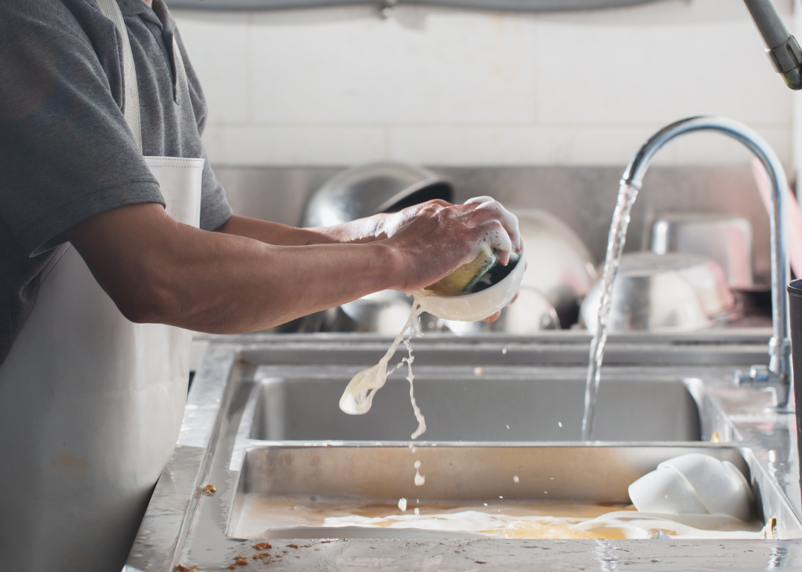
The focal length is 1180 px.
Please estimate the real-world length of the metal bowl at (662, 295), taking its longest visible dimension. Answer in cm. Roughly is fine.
23 centimeters
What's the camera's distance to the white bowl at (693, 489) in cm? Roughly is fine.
125 centimeters
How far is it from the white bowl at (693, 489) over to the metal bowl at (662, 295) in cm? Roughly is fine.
58 centimeters
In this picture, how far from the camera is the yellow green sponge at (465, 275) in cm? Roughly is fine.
115 centimeters
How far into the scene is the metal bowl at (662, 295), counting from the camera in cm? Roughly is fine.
179 centimeters
